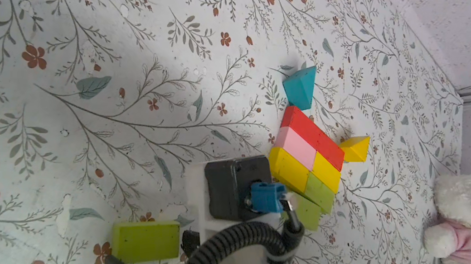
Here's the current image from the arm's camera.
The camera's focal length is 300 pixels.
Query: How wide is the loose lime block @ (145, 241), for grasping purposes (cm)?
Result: Measured across, the loose lime block @ (145, 241) comes to 3 centimetres.
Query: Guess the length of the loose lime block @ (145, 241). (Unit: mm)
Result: The longest side of the loose lime block @ (145, 241) is approximately 60 millimetres.
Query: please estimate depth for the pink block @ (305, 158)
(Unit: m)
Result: From where the picture was taken, the pink block @ (305, 158) is about 0.39 metres away.
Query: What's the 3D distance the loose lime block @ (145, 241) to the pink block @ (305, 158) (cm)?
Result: A straight line from the loose lime block @ (145, 241) to the pink block @ (305, 158) would be 23 centimetres long.
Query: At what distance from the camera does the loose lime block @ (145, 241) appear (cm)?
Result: The distance between the lens and the loose lime block @ (145, 241) is 26 centimetres.
